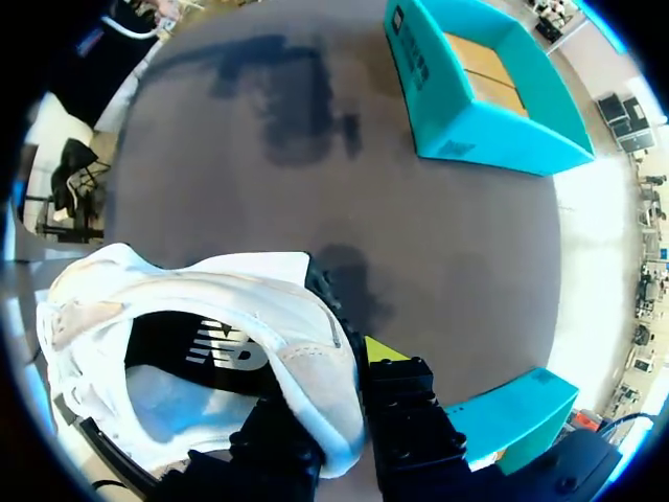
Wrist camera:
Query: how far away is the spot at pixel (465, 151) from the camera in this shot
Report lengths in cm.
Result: Approximately 23.7 cm
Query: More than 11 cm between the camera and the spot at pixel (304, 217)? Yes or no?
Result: Yes
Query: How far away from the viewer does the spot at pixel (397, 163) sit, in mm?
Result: Approximately 272 mm
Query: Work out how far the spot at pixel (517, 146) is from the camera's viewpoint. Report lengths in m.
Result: Approximately 0.195 m
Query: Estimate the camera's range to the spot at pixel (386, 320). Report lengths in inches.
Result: Approximately 11.0 in
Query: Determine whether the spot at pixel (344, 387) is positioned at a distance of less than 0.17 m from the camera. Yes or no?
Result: Yes
